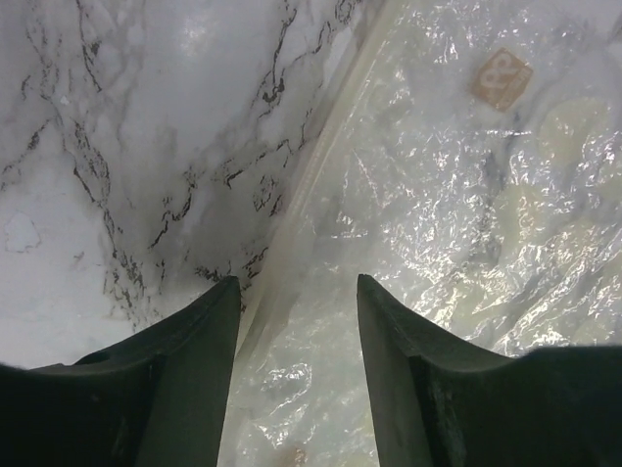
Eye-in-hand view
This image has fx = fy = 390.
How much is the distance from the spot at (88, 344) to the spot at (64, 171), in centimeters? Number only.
6.9

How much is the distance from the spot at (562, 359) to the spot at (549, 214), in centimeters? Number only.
17.2

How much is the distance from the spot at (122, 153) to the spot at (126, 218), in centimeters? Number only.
2.4

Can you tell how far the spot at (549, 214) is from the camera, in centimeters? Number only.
17.9

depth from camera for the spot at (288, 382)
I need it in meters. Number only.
0.180

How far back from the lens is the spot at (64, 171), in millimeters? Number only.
128

